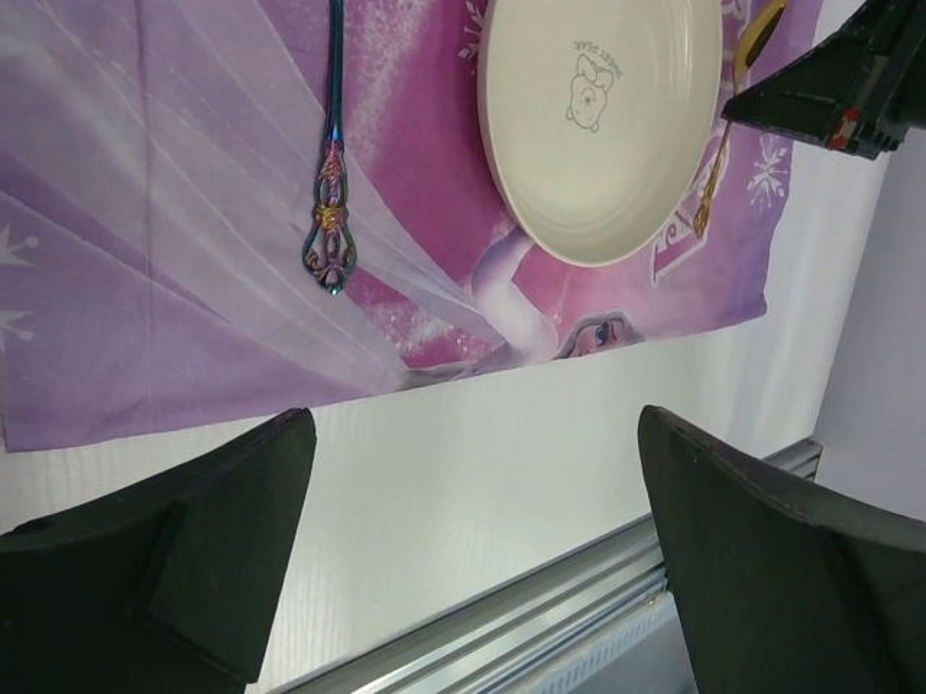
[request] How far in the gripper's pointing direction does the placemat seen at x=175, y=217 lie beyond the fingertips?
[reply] 8.8 cm
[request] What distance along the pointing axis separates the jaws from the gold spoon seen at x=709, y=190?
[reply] 29.6 cm
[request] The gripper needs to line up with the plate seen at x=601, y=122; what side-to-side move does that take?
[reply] Right by 7.4 cm
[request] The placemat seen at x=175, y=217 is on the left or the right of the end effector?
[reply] Left
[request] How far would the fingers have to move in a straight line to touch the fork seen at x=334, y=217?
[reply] 13.9 cm
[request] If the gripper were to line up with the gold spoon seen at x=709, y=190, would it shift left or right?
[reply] Right
